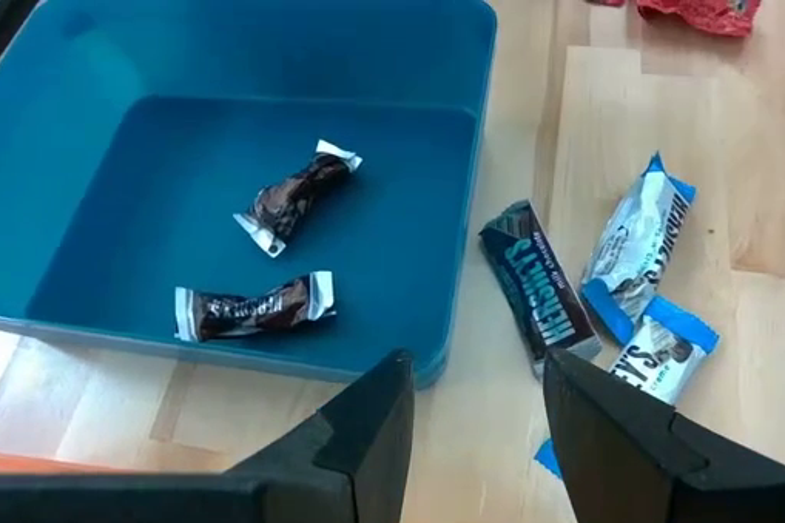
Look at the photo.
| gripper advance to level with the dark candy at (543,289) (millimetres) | 116 |
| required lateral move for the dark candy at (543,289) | right |
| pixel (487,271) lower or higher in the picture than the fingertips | higher |
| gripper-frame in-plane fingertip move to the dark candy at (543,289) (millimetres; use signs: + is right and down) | (39, 25) |
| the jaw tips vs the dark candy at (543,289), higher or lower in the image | lower |
